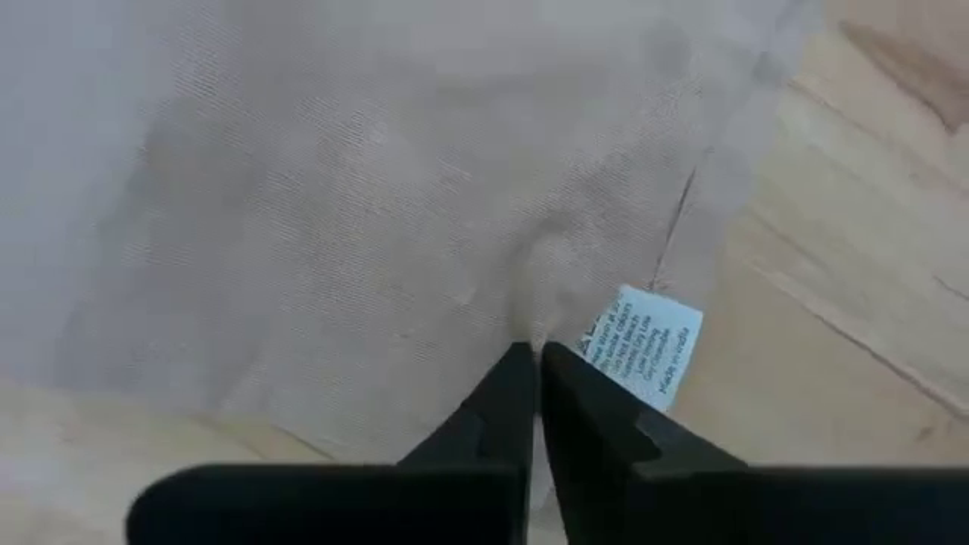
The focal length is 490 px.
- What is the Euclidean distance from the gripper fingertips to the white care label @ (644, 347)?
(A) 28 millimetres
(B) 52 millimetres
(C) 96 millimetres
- (A) 28 millimetres
